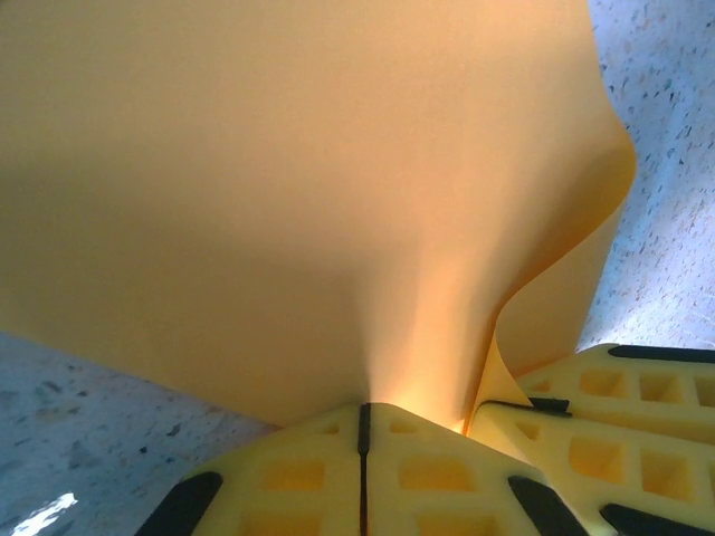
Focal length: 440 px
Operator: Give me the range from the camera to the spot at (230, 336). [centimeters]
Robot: I'd say 6.7 centimeters.
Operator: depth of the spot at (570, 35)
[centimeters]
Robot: It's about 8.4 centimeters away.
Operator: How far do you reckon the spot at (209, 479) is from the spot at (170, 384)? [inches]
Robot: Close to 0.6 inches.
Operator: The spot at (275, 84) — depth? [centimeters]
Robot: Roughly 5.7 centimeters.
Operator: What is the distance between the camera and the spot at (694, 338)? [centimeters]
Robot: The camera is 26.0 centimeters from the spot at (694, 338).
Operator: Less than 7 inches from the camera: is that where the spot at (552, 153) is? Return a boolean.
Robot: True
